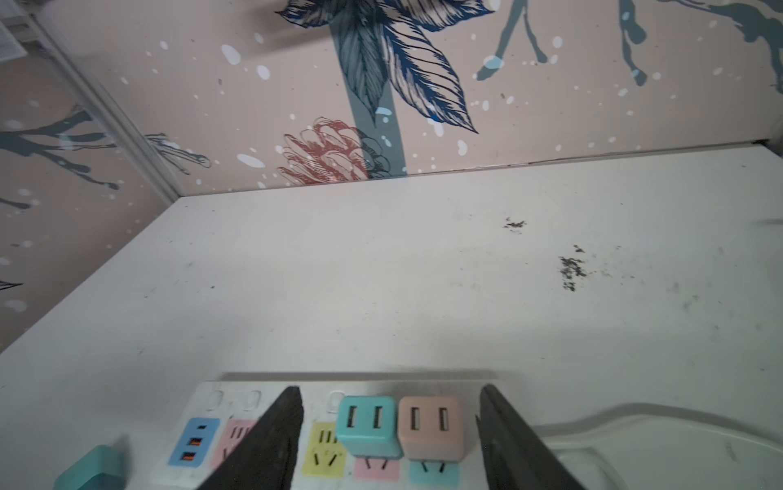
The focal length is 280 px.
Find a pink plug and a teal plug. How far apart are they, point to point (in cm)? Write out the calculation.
Pink plug: at (430, 428), depth ≈ 17.1 cm
Teal plug: at (368, 424), depth ≈ 18.0 cm
Gap in the image plane ≈ 4.0 cm
Depth gap = 18.0 − 17.1 = 0.9 cm
Straight-line distance = √(gap in the image plane² + depth gap²) = √(4.0² + 0.9²) = 4.1 cm
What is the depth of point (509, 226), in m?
0.382
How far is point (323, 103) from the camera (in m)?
0.526
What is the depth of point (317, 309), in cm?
35.5
